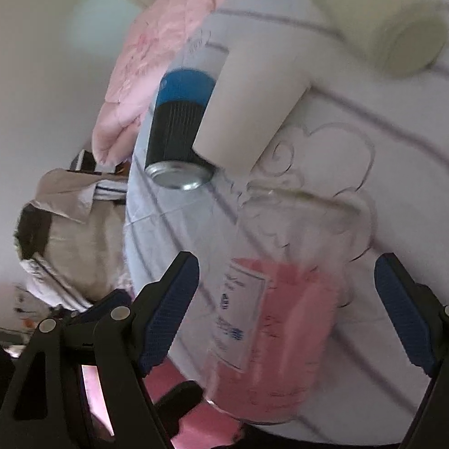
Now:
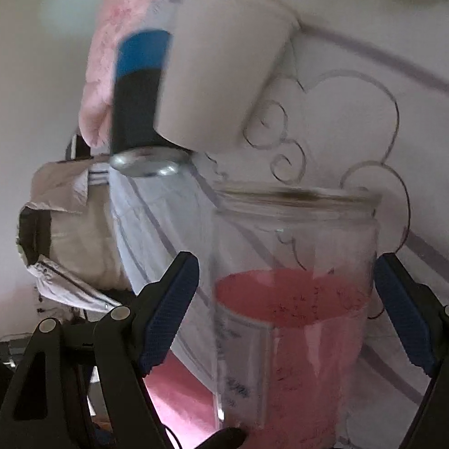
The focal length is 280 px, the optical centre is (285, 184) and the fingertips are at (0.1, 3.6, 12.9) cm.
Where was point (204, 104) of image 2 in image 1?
[233, 136]
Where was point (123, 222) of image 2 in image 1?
[137, 228]
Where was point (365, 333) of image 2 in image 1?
[335, 319]
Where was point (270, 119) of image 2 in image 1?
[280, 154]
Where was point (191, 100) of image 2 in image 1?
[224, 131]
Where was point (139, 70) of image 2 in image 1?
[180, 101]
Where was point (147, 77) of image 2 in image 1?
[186, 108]
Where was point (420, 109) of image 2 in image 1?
[388, 153]
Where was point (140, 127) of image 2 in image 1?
[176, 145]
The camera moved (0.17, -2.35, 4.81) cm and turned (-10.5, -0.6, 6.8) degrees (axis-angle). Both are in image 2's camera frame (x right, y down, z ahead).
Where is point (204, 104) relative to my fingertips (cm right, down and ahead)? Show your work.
In image 1: (233, 136)
Lens distortion: too large to triangulate
Estimated depth ≈ 13.8 cm
Right of the camera ≈ -4.2 cm
Down from the camera ≈ -4.2 cm
From the fingertips = (right, down, depth) - fingertips = (-4.2, -4.2, 13.8) - (0.1, 3.6, 12.9) = (-4.3, -7.8, 0.9) cm
Between the fingers? no
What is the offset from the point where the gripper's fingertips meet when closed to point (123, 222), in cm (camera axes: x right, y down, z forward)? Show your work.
In image 1: (137, 228)
Lens distortion: too large to triangulate
Estimated depth ≈ 26.8 cm
Right of the camera ≈ -17.7 cm
Down from the camera ≈ 4.2 cm
From the fingertips = (right, down, depth) - fingertips = (-17.7, 4.2, 26.8) - (0.1, 3.6, 12.9) = (-17.8, 0.6, 13.9) cm
Between the fingers? no
